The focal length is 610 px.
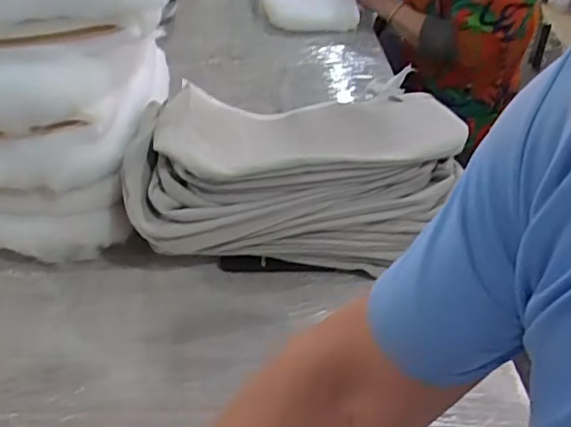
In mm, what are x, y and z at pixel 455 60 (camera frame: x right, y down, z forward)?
(400, -359, 1423)

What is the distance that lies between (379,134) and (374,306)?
52.2 cm

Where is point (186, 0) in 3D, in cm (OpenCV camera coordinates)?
(-24.3, -52.6, 149.3)

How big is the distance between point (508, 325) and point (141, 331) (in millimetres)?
550

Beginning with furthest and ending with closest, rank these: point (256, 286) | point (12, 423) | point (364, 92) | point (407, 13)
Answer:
point (407, 13), point (364, 92), point (256, 286), point (12, 423)

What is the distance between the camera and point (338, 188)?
802mm

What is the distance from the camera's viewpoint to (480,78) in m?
1.51

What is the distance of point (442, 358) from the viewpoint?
35.9 centimetres

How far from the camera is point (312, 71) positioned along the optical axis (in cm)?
128.0

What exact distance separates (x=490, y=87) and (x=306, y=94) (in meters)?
0.56

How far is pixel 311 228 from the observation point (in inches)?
31.51

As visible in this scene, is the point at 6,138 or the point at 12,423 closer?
the point at 12,423

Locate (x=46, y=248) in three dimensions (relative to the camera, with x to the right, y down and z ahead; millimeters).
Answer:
(-331, 48, 838)

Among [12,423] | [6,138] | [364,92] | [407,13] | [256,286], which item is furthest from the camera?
[407,13]

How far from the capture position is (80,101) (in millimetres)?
769

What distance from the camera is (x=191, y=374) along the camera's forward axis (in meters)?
0.73

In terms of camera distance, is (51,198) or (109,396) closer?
(109,396)

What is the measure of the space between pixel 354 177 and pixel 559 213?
0.53 m

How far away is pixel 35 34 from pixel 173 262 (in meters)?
0.35

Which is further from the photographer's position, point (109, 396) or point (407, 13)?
point (407, 13)

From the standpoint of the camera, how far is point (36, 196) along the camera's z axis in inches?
31.54

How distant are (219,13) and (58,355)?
0.99 meters

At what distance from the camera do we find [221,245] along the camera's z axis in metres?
0.80
